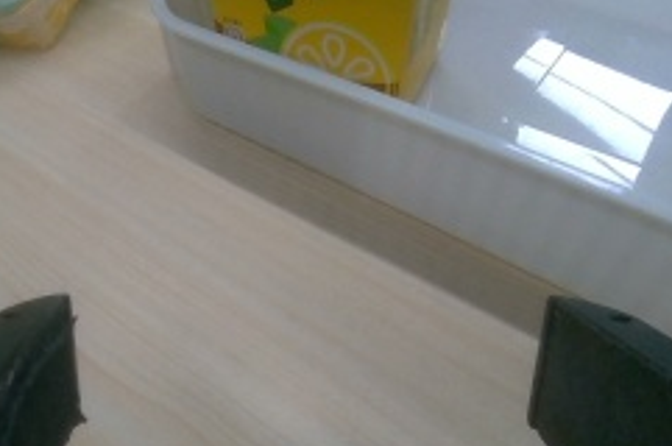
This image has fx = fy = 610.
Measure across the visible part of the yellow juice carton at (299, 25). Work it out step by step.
True size: about 6.8 cm
Edges: (216, 25), (441, 25)
Size in pixels = 441 - 216 = 225 px
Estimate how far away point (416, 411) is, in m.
0.141
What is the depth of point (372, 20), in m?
0.163
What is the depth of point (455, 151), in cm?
14.4
